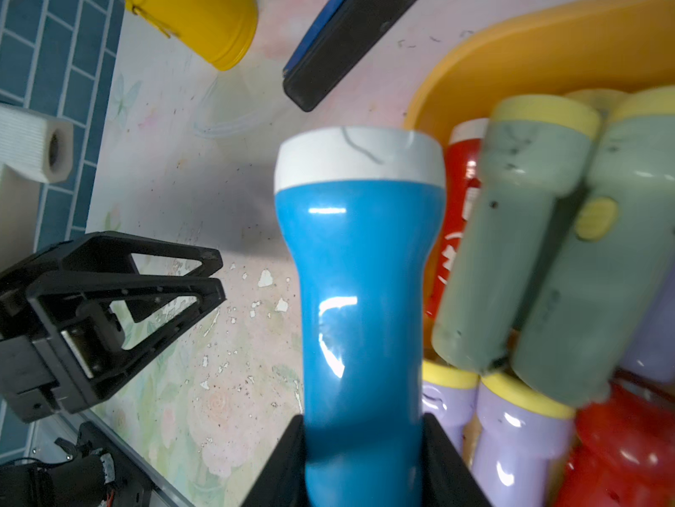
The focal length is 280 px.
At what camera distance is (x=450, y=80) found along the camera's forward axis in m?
0.156

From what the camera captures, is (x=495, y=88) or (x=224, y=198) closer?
(x=495, y=88)

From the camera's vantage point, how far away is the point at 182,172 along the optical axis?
0.425 metres

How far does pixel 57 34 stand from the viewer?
557 millimetres

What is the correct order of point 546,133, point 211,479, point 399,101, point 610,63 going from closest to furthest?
point 546,133, point 610,63, point 399,101, point 211,479

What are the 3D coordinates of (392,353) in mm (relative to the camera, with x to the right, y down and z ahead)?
(14, 24, 71)

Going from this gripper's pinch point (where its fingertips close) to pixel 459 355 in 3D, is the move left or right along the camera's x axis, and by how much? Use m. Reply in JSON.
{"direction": "right", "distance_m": 0.055}

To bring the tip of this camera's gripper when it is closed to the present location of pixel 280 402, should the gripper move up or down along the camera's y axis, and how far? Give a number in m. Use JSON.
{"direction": "down", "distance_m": 0.082}

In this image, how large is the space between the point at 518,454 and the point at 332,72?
0.305 metres

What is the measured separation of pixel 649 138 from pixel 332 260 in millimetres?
128

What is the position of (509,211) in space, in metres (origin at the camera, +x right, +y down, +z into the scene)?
(0.080, -0.018, 0.126)

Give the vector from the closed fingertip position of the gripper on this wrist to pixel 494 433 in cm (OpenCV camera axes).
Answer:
(7.6, 3.5, 4.8)

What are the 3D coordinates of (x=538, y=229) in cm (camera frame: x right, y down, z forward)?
(9.2, -1.0, 12.4)

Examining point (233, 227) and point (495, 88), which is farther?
point (233, 227)

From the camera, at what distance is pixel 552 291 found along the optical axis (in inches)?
4.77

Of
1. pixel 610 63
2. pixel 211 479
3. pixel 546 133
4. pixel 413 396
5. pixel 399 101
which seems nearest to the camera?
pixel 413 396

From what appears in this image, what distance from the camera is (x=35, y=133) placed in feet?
0.473

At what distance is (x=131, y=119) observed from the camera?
0.536 meters

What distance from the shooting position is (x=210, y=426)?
1.067 feet

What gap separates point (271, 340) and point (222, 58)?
1.084 ft

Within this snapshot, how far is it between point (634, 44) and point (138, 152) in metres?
0.609

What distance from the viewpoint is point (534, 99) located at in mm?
116

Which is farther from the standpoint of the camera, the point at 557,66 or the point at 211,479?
the point at 211,479

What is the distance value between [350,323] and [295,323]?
0.216 metres

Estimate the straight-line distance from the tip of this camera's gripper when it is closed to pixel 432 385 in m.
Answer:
0.083

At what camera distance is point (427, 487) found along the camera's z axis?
0.250 ft
